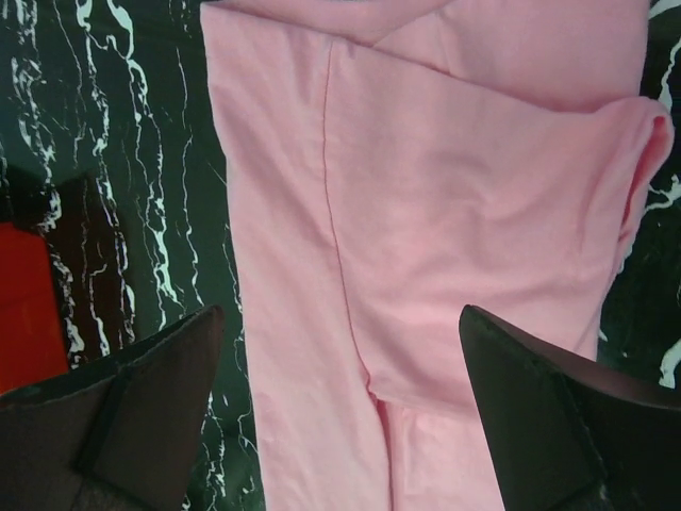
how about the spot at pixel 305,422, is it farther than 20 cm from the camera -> yes
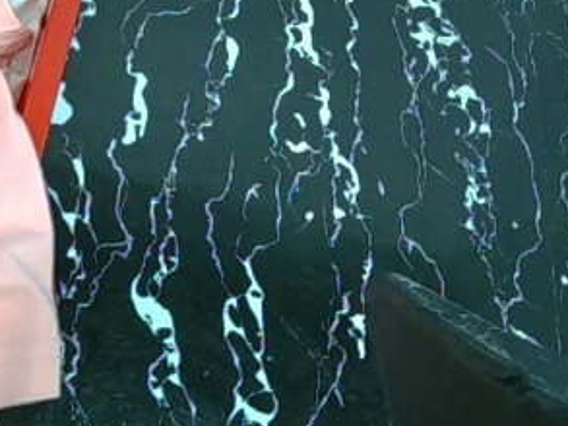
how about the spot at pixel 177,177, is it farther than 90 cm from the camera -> no
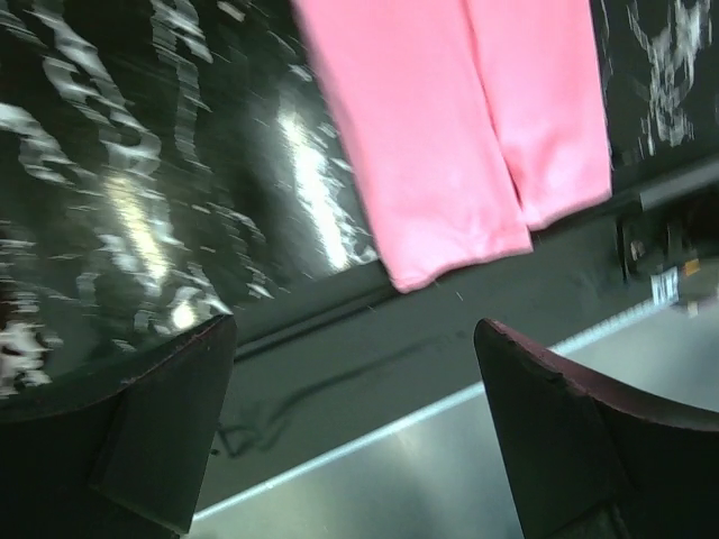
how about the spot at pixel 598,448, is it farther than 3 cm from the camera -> yes
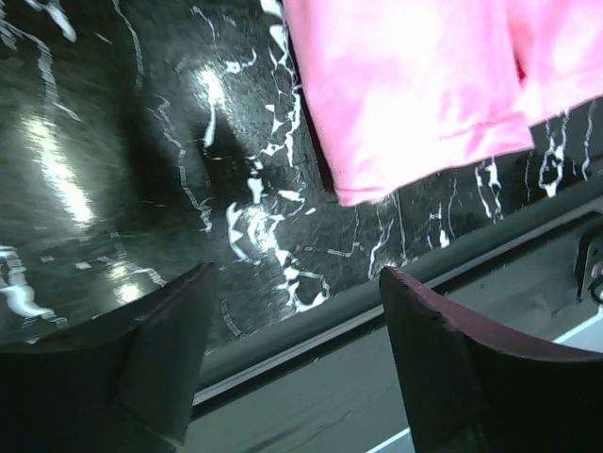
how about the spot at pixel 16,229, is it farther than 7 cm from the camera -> yes
